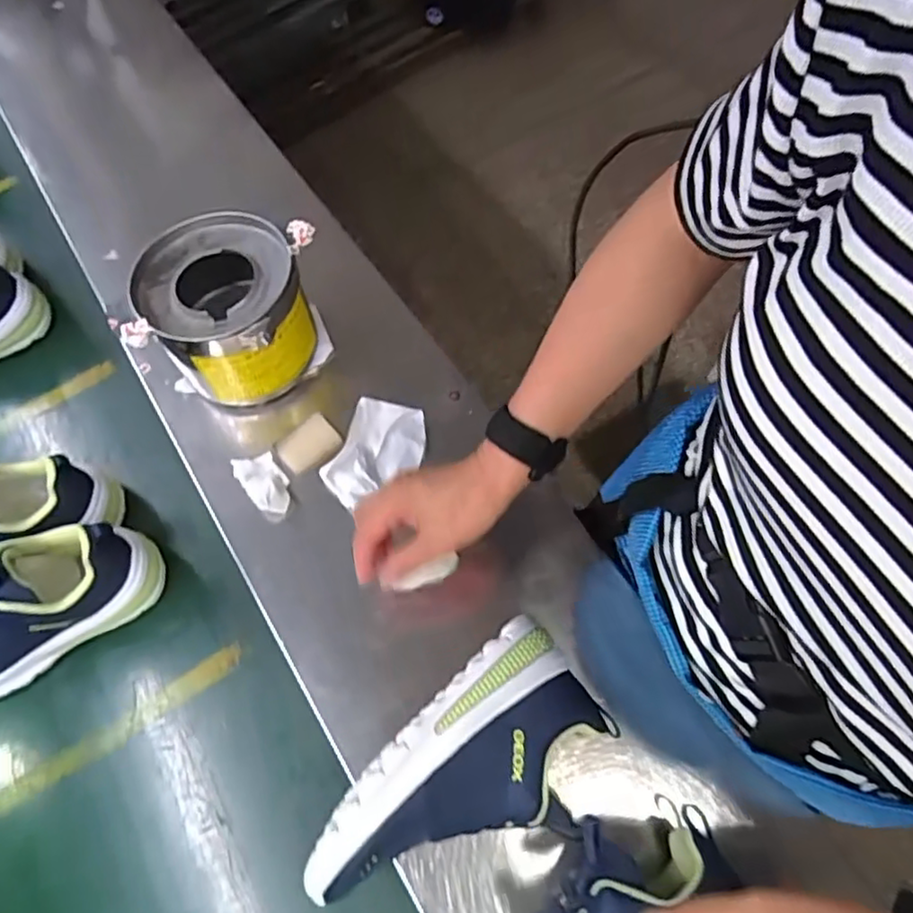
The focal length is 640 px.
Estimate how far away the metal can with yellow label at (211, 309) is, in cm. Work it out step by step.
Edge pixels: (222, 211), (222, 406)
Actual size ~ 18.5 cm
Apparent size = 406 - 211 = 195 px
Distance = focal length * actual size / apparent size = 640 * 18.5 / 195 = 60.7 cm
